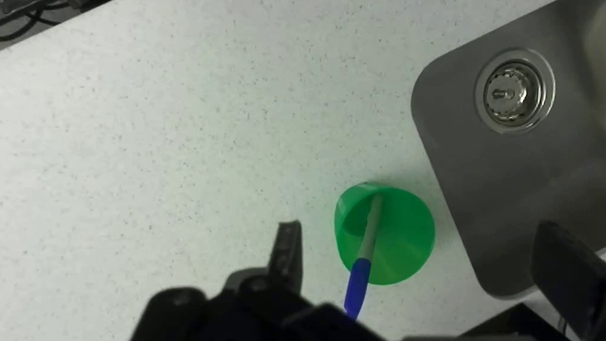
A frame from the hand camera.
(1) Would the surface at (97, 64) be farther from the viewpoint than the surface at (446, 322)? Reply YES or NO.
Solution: NO
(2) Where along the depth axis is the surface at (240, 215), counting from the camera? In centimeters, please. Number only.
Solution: 40.0
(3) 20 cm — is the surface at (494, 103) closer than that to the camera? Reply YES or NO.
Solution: NO
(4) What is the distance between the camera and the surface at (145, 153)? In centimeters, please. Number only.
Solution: 38.1
